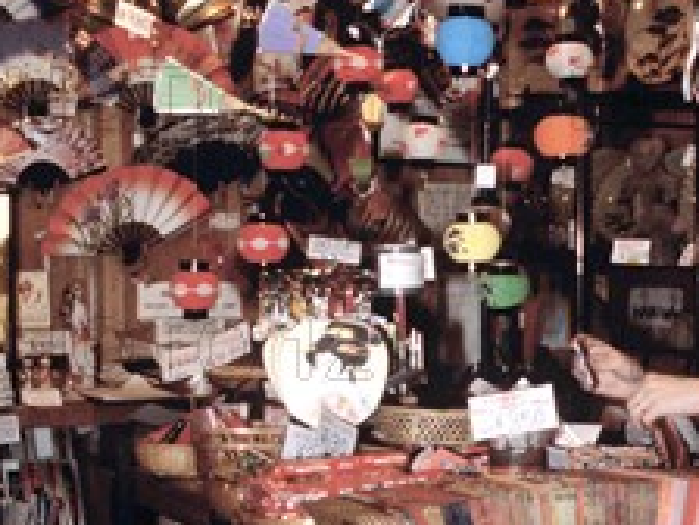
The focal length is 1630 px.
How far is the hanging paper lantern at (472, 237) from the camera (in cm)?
476.2
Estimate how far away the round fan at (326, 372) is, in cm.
278.3
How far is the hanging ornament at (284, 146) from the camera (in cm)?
516.4
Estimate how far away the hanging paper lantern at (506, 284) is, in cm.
488.3
